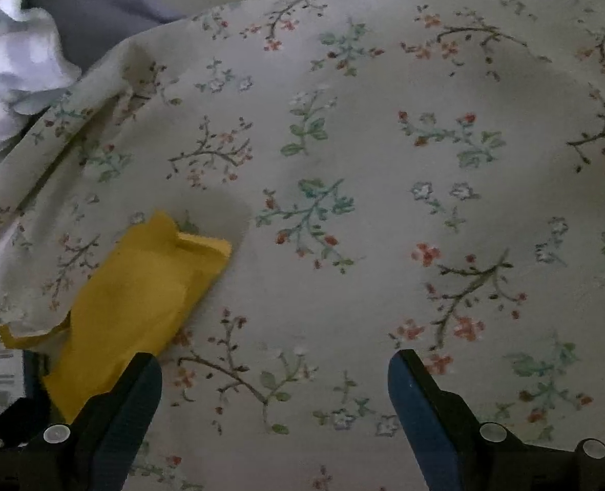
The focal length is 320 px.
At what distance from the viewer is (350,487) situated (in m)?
0.099

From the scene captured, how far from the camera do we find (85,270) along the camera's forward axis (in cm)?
15.3

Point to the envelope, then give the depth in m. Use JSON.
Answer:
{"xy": [133, 302], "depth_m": 0.129}

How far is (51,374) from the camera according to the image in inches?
5.35

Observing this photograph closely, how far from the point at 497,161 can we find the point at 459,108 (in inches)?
1.21

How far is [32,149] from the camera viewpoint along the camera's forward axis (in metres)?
0.140

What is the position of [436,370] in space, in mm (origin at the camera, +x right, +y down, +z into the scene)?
(48, 44, 106)

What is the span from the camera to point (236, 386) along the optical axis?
0.121 m

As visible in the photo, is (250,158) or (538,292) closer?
(538,292)

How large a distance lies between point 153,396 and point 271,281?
0.205 feet

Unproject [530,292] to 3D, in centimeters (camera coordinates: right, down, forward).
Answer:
(8.8, 1.8, 10.5)

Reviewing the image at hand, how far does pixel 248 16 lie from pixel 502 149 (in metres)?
0.156

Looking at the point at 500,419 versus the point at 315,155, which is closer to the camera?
the point at 500,419

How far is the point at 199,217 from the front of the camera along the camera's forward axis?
14.5 centimetres

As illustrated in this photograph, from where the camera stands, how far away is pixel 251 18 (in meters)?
0.160

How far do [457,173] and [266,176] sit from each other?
8.2 cm

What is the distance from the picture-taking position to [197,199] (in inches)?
5.80
